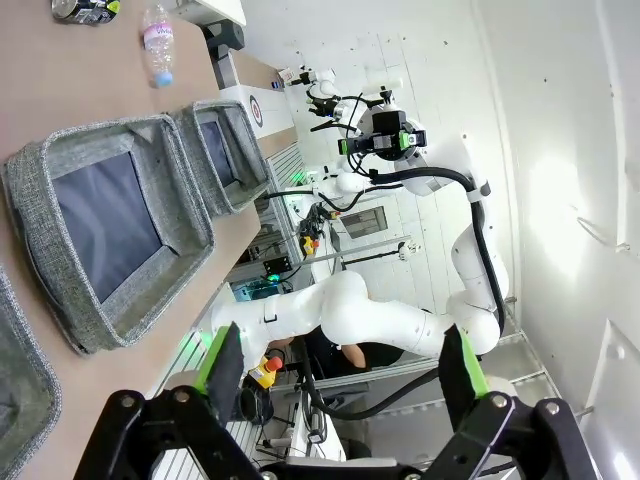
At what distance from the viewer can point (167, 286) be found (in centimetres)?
46.5

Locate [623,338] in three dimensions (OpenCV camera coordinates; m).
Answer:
(2.039, 0.640, 1.822)

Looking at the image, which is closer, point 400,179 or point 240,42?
point 400,179

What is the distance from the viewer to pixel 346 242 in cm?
323.9

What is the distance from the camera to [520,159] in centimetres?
306.7

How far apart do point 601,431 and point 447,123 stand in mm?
3197

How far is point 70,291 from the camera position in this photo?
0.28 meters

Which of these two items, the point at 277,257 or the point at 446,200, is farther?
the point at 446,200

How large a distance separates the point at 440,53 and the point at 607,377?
3.23 metres

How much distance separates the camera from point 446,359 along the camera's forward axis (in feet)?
0.43

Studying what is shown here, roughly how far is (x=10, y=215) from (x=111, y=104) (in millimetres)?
262

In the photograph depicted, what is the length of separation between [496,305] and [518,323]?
370.5 centimetres

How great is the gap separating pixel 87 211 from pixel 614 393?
3.13m

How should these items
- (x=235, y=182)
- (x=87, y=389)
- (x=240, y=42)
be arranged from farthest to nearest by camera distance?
(x=240, y=42) > (x=235, y=182) > (x=87, y=389)

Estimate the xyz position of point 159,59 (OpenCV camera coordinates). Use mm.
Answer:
(-296, -332, 547)

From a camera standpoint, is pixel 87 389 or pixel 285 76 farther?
pixel 285 76

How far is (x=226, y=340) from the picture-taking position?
12.6 centimetres

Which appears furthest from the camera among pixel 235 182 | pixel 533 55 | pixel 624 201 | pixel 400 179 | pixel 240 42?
pixel 240 42

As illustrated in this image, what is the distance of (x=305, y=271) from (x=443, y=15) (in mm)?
2813

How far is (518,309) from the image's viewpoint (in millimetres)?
3850

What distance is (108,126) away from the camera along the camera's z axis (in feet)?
1.12

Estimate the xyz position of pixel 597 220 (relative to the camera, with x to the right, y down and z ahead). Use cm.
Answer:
(182.9, -16.3, 195.9)

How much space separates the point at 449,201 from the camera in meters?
3.50
